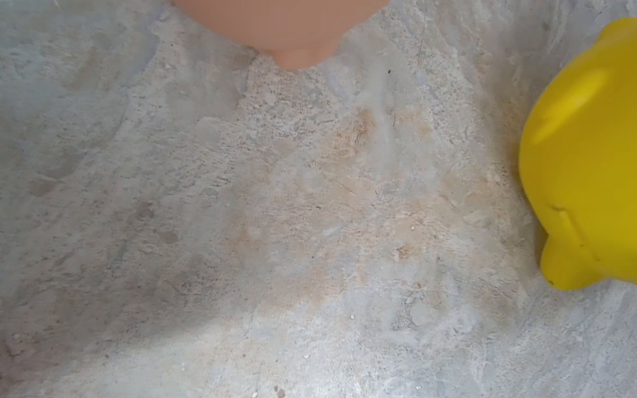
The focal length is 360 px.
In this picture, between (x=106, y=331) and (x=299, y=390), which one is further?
(x=299, y=390)

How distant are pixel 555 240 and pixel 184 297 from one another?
0.182 m

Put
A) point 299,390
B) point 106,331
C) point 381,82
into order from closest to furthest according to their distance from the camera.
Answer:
point 106,331 → point 299,390 → point 381,82

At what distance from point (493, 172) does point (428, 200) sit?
0.044m

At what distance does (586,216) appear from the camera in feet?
0.515

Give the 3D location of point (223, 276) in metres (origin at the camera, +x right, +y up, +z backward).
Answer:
(-0.039, -0.031, -0.148)

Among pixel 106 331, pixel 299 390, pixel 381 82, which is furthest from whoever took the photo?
pixel 381 82

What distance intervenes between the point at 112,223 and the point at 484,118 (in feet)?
0.600

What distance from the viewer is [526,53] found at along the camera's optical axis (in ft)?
0.681

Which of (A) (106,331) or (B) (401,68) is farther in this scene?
(B) (401,68)

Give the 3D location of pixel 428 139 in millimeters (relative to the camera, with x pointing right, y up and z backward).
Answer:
(55, 27, -184)

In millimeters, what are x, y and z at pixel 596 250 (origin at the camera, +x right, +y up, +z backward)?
(127, -23, -161)

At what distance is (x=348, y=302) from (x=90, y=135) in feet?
0.401

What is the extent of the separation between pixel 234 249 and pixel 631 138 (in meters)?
0.170

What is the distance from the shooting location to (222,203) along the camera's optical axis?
14.9cm

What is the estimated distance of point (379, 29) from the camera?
17.7 centimetres

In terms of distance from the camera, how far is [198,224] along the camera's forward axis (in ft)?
0.478

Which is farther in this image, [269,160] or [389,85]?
[389,85]

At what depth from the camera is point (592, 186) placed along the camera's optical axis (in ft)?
0.519

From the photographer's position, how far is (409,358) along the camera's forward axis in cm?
17.6

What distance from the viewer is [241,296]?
0.491ft

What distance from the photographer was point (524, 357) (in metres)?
0.200

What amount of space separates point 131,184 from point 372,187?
0.102 meters
